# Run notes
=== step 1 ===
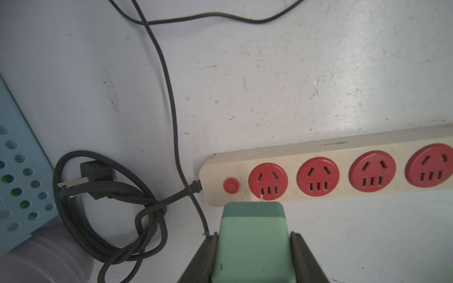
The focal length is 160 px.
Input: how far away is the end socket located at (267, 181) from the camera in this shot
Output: 146mm
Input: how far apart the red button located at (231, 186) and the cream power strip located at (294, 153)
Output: 65mm
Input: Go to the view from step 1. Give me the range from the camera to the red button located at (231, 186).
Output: 152mm
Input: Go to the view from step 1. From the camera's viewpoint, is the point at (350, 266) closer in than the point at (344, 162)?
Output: No
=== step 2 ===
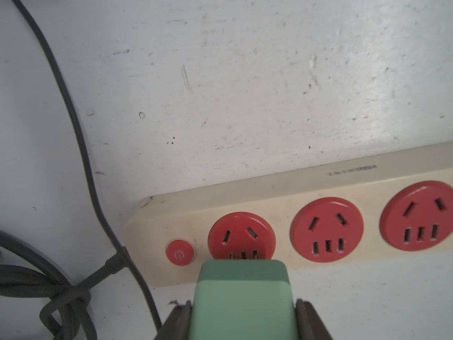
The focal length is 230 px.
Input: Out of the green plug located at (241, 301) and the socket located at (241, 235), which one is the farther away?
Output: The socket
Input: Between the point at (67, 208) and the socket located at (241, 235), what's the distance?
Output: 126mm
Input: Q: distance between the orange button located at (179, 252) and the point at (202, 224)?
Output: 20mm
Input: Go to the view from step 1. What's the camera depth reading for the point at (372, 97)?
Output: 146mm
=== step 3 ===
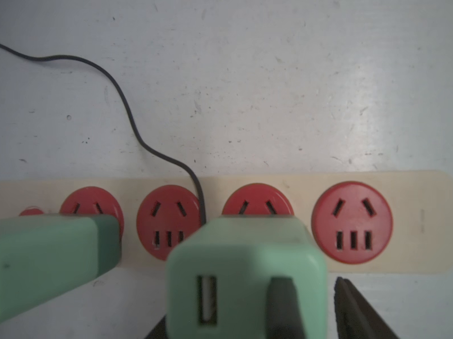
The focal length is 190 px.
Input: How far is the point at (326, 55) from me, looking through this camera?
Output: 115mm
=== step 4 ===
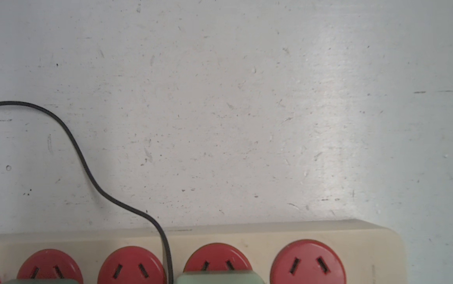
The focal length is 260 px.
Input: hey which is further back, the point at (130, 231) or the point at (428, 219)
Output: The point at (428, 219)
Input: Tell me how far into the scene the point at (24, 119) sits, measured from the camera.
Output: 157mm
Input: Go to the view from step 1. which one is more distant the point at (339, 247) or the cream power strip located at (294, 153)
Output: The point at (339, 247)
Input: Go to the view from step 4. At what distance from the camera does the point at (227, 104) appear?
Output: 166mm
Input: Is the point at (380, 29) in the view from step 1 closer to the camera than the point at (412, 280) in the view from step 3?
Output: No
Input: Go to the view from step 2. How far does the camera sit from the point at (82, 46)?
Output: 119mm
